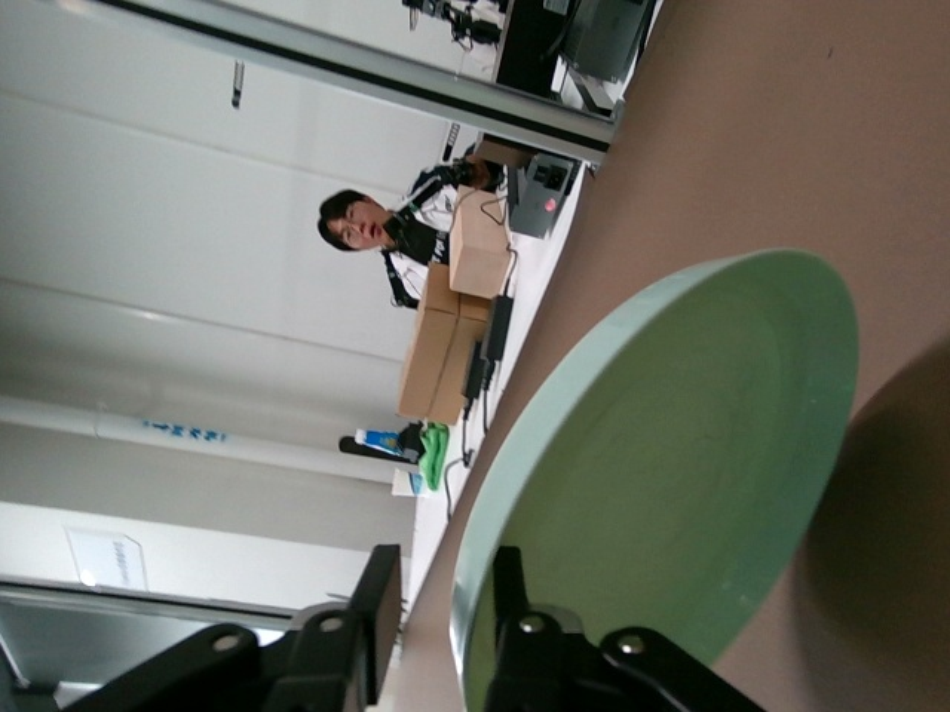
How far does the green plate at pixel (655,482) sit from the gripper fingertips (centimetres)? About 8.3 centimetres.
